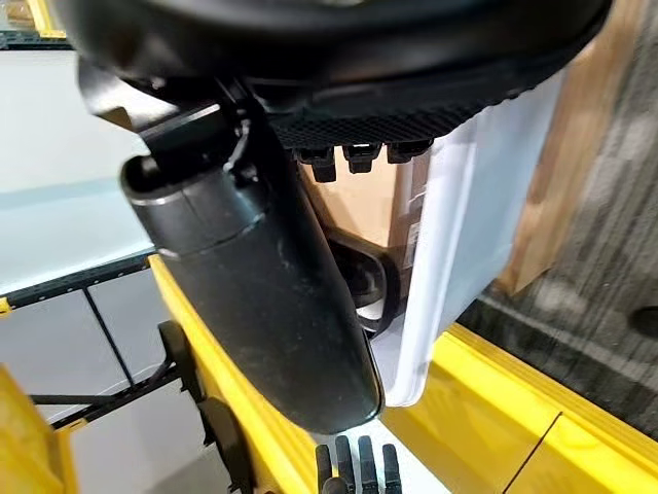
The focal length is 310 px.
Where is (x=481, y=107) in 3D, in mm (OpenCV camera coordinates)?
(29, -29, 60)

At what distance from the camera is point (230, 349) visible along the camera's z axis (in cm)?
7.9

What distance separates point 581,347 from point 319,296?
852 millimetres

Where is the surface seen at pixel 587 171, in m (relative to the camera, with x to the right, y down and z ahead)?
(0.363, -0.118, 0.436)

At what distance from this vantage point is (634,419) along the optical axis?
2.039ft

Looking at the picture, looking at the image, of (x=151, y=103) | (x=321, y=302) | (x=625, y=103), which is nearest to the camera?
(x=151, y=103)

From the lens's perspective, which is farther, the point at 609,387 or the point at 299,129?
the point at 609,387

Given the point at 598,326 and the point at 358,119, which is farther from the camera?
the point at 598,326

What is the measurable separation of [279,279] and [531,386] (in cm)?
67.6

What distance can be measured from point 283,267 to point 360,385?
0.136 ft

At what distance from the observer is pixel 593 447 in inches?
19.61

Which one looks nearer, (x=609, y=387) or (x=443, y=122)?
(x=443, y=122)

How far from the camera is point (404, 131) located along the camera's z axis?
70 mm

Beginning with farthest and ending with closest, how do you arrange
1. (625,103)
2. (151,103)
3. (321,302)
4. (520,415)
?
(520,415) > (625,103) > (321,302) > (151,103)

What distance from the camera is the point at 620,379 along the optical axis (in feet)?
2.080

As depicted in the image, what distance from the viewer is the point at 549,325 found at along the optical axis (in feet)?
2.407

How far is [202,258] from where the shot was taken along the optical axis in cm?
6.4

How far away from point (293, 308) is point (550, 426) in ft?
2.281

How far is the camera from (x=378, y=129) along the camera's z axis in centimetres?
6.8

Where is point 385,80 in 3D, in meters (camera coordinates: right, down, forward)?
(0.009, -0.028, 0.049)

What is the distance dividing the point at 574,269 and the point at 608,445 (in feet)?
0.945

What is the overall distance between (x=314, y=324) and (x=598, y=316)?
0.810m

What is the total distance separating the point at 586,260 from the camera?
552 mm
